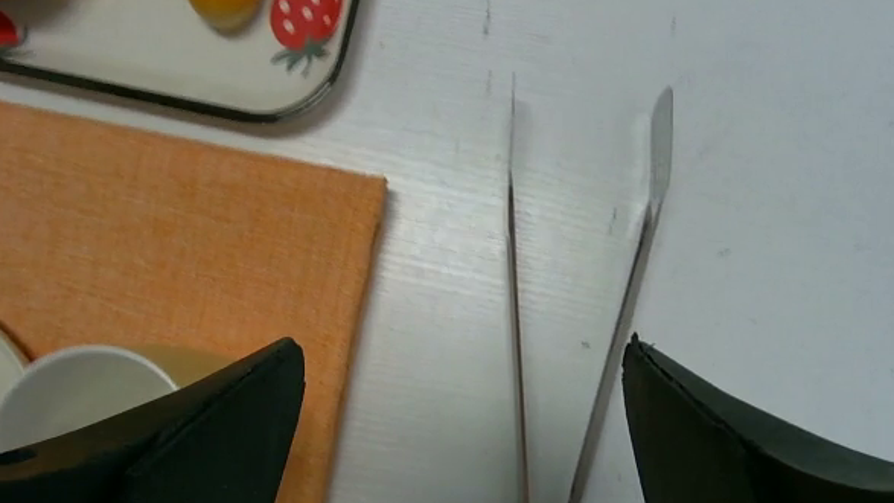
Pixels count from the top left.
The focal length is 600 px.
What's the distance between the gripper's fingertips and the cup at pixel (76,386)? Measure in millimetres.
~174 mm
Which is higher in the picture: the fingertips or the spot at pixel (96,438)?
the fingertips
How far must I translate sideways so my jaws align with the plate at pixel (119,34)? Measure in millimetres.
202 mm left
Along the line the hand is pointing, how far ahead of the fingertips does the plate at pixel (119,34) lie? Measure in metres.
~0.236 m
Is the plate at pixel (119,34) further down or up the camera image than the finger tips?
up
